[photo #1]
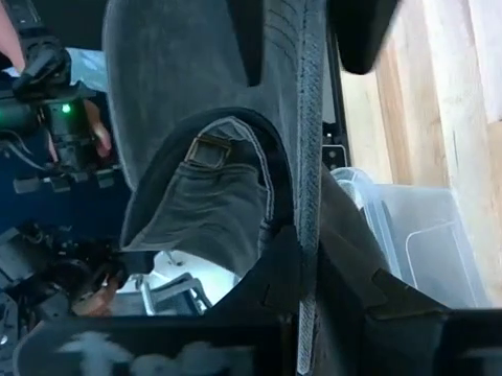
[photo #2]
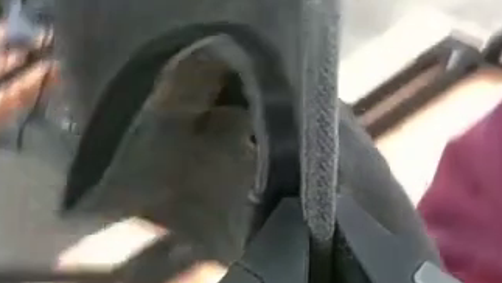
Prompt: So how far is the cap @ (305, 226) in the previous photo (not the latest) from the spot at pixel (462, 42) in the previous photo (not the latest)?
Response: 34.5 cm

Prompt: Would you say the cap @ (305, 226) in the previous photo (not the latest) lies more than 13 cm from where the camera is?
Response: no

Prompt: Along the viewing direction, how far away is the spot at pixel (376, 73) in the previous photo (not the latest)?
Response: 42.6 cm

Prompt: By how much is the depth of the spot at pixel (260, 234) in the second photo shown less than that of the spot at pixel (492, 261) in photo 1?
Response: 21.8 cm

